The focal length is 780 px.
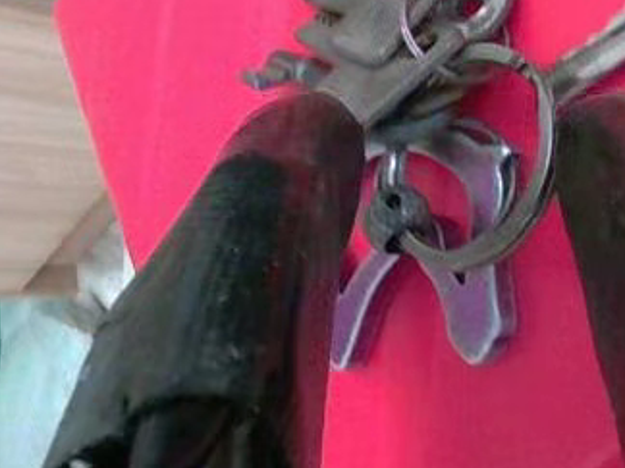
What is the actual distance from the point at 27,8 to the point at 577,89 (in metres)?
0.692

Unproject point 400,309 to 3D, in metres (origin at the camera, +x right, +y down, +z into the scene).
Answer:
(0.017, 0.014, 0.147)

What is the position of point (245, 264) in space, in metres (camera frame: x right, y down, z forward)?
(-0.005, 0.003, 0.069)

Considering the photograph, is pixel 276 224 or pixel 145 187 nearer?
pixel 276 224

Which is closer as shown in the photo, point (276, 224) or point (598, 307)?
point (276, 224)

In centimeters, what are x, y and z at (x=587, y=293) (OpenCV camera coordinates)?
(3.6, 0.8, 10.1)

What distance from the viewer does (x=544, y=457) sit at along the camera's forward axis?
0.121 m

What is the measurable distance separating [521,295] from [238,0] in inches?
4.70

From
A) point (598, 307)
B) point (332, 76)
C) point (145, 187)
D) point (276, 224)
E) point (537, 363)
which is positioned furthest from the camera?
point (145, 187)

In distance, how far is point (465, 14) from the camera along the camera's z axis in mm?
134

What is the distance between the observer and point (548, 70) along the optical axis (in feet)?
0.392

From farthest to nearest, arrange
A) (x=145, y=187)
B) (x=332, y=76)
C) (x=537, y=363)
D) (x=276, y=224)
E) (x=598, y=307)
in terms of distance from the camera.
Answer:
1. (x=145, y=187)
2. (x=332, y=76)
3. (x=537, y=363)
4. (x=598, y=307)
5. (x=276, y=224)

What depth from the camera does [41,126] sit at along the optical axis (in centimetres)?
86.3

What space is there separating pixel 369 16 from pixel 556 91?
0.129 ft

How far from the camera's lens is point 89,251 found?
46.94 inches

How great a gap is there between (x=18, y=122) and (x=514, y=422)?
2.654ft

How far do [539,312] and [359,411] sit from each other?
0.048 metres

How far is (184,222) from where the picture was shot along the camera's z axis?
76 mm

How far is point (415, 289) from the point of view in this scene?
5.69 inches

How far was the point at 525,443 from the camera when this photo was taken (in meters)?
0.124

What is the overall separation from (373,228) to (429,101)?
0.082 feet

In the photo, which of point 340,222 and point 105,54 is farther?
point 105,54

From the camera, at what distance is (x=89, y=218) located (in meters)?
1.056
